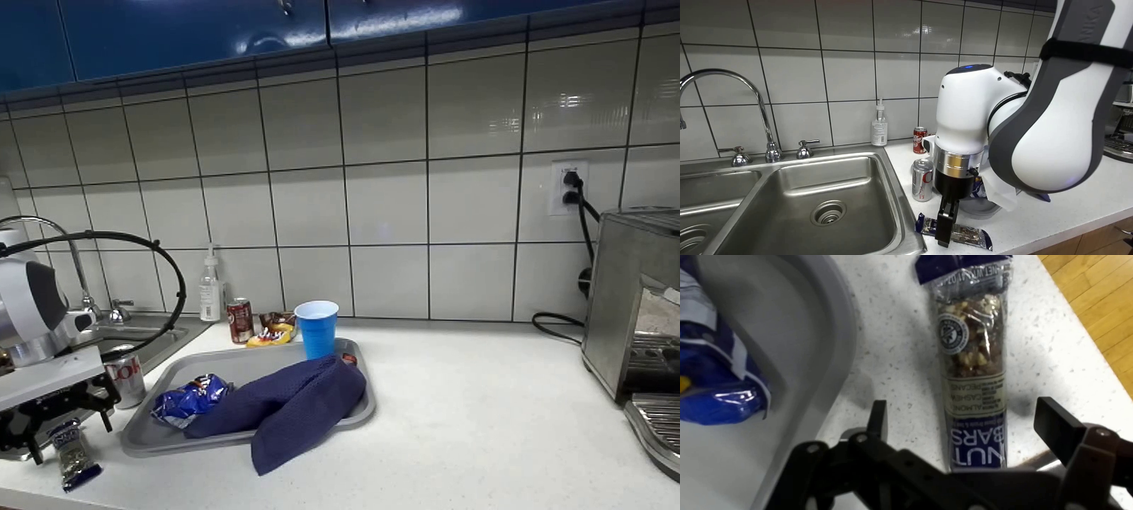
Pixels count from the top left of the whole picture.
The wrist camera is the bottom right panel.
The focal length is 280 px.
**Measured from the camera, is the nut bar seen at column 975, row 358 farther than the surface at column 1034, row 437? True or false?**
false

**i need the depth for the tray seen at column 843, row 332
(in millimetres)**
138 mm

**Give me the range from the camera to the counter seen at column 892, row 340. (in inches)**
6.1 in

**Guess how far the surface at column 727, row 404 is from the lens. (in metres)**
0.138 m

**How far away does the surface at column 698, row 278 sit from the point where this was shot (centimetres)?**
14.8 cm

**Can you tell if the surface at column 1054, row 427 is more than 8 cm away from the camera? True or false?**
true

